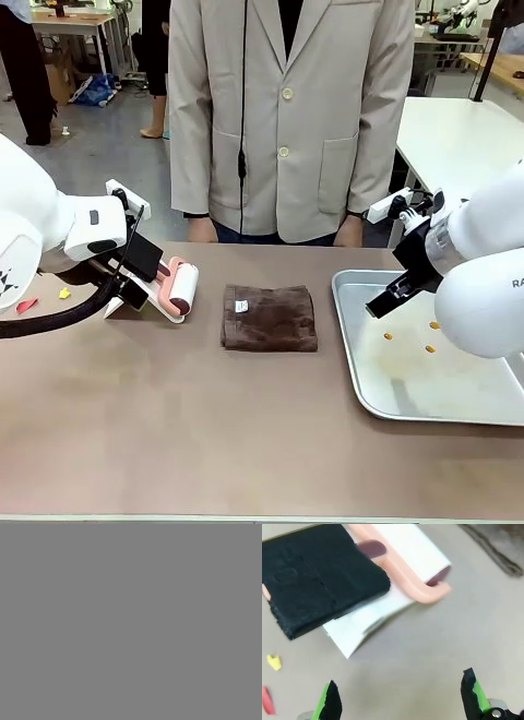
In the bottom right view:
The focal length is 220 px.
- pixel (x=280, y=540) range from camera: 145mm
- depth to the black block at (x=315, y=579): 143mm
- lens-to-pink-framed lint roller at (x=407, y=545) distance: 203mm
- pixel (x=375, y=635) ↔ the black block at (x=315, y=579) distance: 130mm
